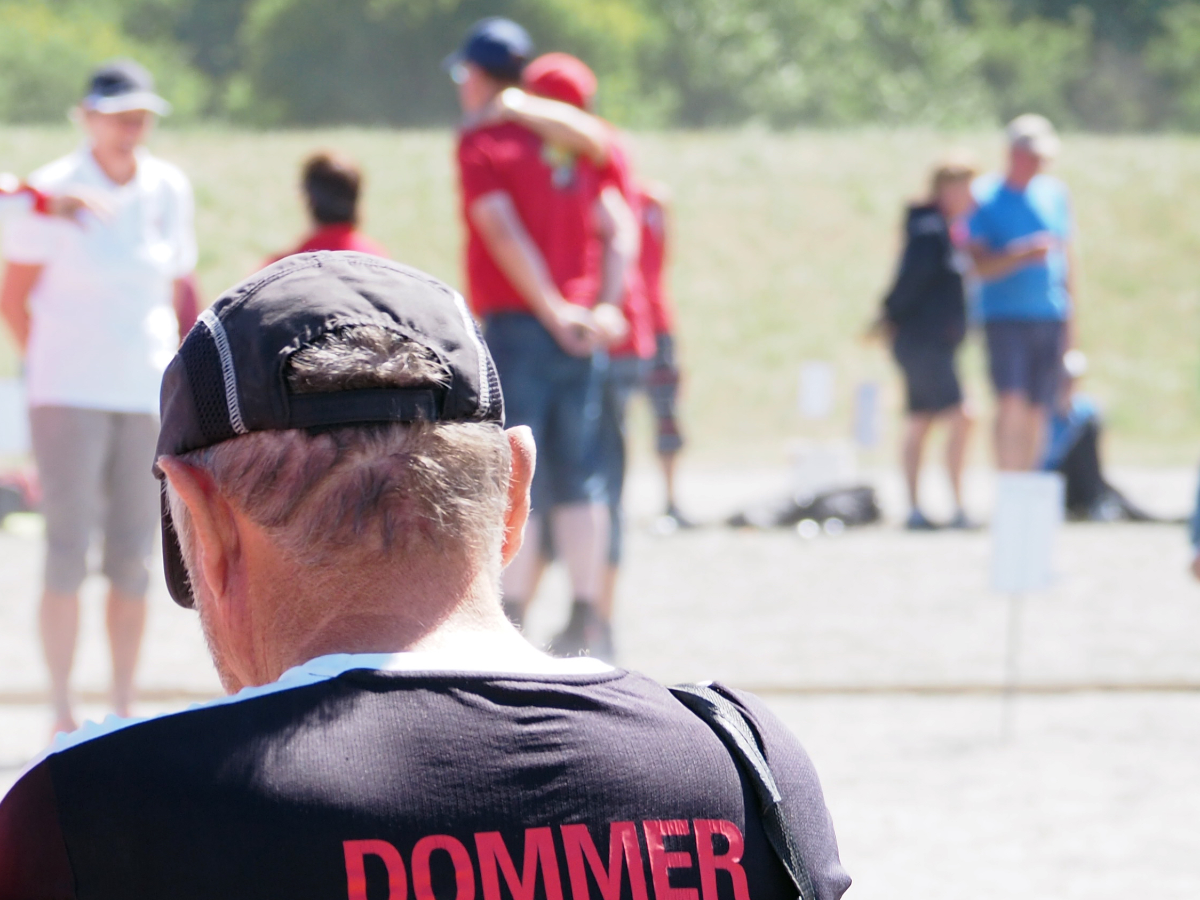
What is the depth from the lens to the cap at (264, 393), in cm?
554.0
